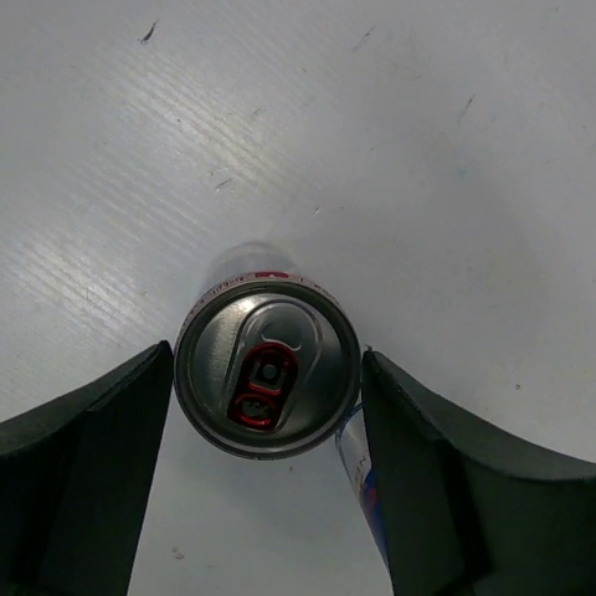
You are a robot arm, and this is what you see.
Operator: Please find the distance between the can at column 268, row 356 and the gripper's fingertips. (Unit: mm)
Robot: Around 20 mm, I'd say.
